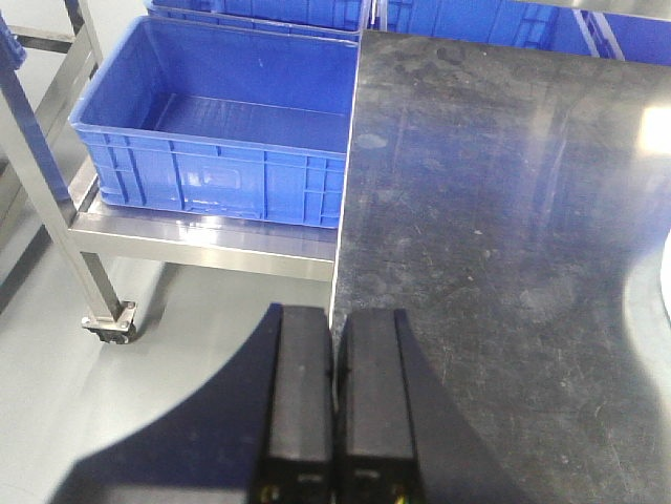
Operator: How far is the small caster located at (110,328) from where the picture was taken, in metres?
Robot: 1.071 m
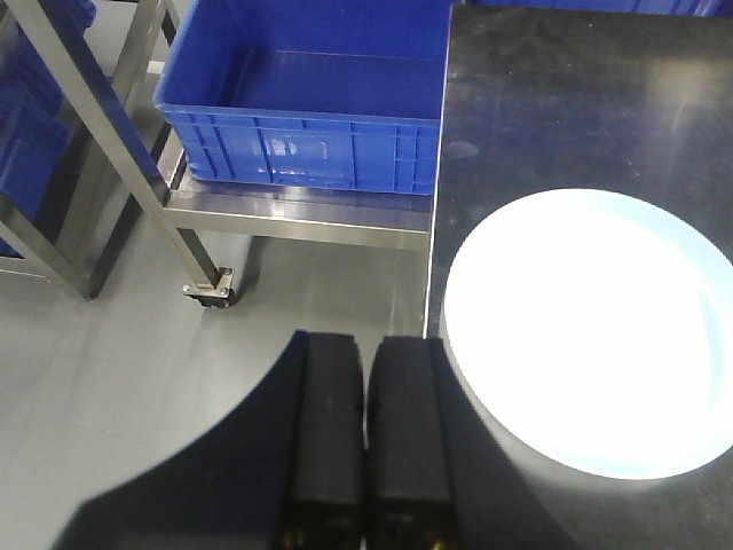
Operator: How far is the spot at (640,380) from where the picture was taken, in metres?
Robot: 0.334 m
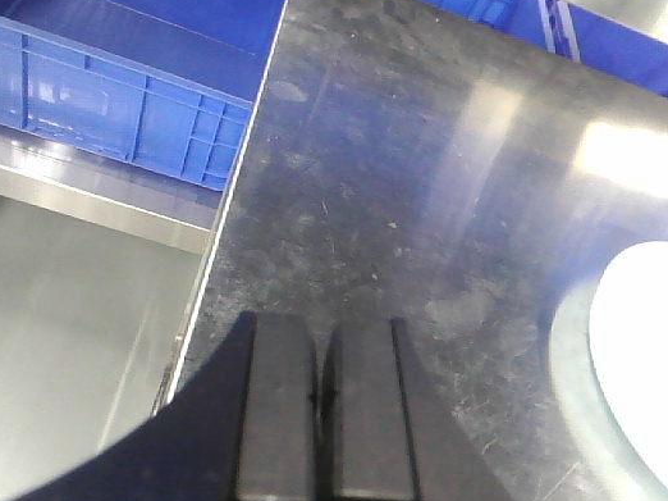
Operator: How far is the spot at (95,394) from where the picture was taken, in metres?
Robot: 1.046 m
